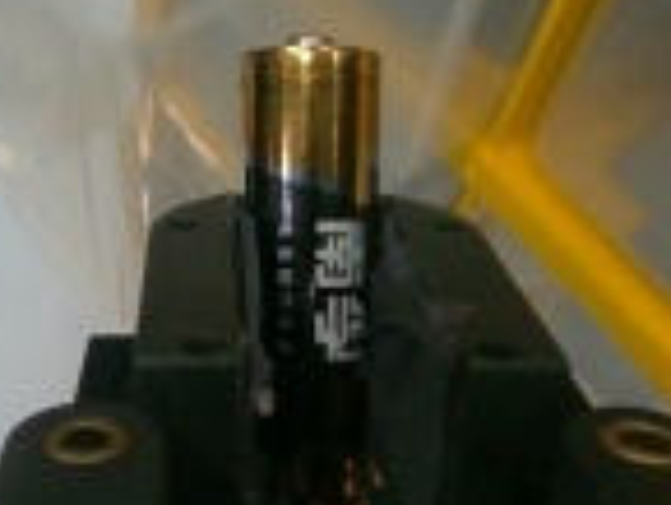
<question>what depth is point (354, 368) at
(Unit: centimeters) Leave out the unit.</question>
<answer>9.2</answer>
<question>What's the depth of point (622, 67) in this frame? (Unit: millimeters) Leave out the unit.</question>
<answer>180</answer>
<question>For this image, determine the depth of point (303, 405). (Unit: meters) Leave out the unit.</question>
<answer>0.092</answer>
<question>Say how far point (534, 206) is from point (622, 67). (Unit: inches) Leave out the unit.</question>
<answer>1.4</answer>
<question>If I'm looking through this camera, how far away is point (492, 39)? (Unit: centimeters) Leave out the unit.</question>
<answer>17.9</answer>
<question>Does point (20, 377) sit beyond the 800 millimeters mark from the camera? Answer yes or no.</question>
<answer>No</answer>
